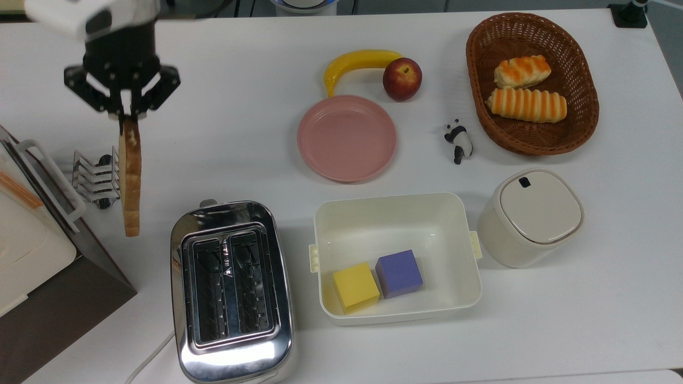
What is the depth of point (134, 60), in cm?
52.8
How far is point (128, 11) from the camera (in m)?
0.473
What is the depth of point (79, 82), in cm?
55.4
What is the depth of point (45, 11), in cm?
43.5
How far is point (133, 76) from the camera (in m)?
0.560
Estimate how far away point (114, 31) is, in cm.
49.6
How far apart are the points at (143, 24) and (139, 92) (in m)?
0.095
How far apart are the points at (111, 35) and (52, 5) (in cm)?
6.6
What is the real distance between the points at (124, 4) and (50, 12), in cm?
6.5
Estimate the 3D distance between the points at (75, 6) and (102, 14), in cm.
2.3
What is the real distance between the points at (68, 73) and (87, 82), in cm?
2.1
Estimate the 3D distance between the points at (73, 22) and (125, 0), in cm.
5.5
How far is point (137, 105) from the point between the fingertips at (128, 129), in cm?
5.4
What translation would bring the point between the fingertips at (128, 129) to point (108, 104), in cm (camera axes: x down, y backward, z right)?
-2.5, 4.8, -0.4
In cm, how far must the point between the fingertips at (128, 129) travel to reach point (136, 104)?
5.6
